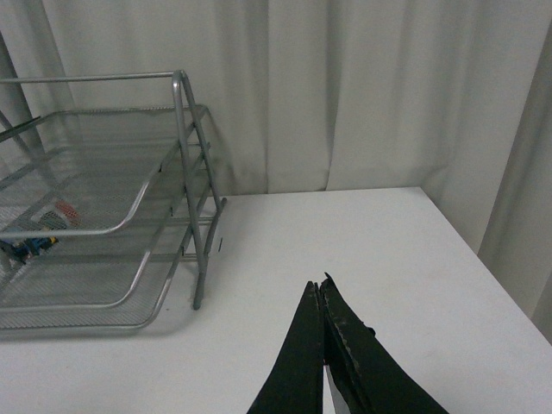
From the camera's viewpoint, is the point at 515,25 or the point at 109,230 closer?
the point at 109,230

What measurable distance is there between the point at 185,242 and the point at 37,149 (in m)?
0.353

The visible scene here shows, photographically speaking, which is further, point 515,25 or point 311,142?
point 311,142

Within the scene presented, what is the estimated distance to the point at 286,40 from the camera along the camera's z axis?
1.698ft

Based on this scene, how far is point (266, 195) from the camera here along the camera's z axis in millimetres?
687

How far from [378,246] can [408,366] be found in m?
0.213

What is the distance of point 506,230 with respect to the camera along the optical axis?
2.246 feet

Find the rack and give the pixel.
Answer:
(104, 197)

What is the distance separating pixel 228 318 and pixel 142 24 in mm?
439

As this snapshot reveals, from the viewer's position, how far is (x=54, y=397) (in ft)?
1.122

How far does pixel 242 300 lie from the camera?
0.447 m

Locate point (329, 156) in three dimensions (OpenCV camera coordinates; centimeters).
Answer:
(10.1, -10.3, 64.8)

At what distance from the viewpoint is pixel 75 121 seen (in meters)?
0.554

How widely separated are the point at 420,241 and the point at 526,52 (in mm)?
312

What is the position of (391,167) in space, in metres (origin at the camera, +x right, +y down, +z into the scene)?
(0.224, -0.085, 0.669)

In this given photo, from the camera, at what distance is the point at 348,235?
1.867 feet

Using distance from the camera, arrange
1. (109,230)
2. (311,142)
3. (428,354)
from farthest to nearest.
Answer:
(311,142)
(428,354)
(109,230)

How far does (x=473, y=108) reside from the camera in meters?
0.564
